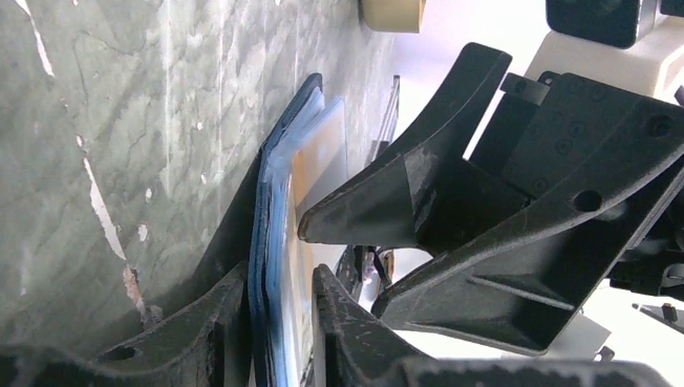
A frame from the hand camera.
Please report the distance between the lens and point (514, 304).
18.2 centimetres.
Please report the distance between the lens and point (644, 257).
27.0 centimetres.
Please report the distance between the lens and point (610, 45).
19.9 centimetres.
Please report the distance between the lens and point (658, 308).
80.7 centimetres.
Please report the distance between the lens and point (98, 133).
8.4 centimetres.
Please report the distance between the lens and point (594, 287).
17.3 centimetres.
